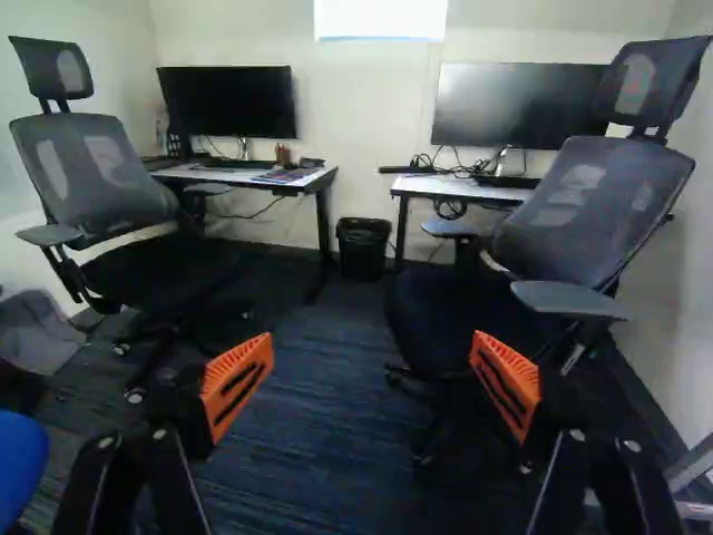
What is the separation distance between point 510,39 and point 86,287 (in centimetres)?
216.1

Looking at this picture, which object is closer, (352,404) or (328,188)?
(352,404)

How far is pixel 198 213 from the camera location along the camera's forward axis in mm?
1309

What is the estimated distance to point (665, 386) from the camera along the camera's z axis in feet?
3.498

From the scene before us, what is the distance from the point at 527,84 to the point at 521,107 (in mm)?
96

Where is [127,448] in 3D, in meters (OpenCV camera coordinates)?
(-0.092, 0.065, 0.099)

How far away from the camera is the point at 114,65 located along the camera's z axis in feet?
4.701

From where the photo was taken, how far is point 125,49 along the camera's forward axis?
147.2cm

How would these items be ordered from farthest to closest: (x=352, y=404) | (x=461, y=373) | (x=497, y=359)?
(x=352, y=404), (x=461, y=373), (x=497, y=359)

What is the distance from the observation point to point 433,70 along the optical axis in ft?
4.698

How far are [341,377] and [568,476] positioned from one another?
4.037 ft

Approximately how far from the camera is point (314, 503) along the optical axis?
83.5 centimetres

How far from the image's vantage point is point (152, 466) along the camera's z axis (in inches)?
3.55

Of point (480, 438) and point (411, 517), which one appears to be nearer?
point (411, 517)

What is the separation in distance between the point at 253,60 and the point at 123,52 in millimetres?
735

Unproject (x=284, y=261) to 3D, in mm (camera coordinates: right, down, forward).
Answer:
(-661, -149, 2151)

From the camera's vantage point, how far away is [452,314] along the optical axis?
826 millimetres

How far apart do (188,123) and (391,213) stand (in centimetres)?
140.4

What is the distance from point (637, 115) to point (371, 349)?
1255 millimetres

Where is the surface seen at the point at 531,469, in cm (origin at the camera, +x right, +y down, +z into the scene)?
(58.7, 67.3, 92.4)

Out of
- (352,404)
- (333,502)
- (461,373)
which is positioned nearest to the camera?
(461,373)

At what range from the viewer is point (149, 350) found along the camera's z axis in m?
1.317

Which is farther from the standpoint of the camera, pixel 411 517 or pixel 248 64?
pixel 248 64
